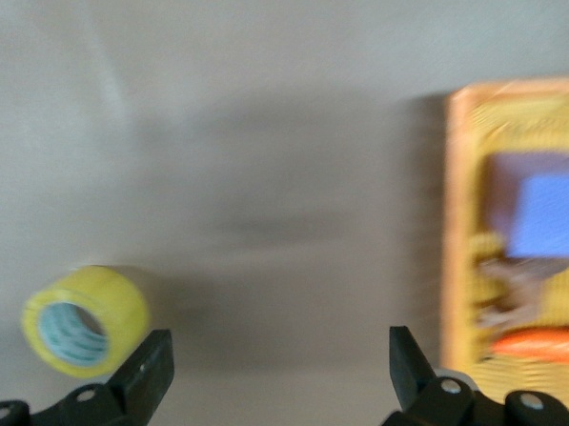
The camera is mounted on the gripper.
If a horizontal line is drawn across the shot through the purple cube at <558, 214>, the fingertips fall below it.
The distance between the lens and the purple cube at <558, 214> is 0.245 meters.
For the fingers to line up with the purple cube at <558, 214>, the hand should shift 0.180 meters right.
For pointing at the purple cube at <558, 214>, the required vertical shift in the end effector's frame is up.
